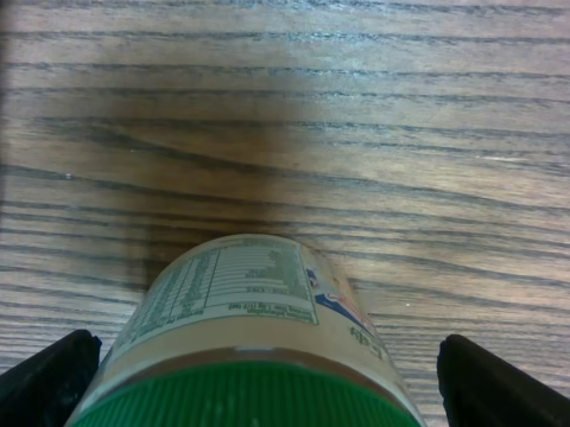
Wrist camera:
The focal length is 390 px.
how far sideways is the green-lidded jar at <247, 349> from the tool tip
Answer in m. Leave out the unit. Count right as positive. -0.005
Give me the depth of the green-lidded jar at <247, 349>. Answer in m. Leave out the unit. 0.060
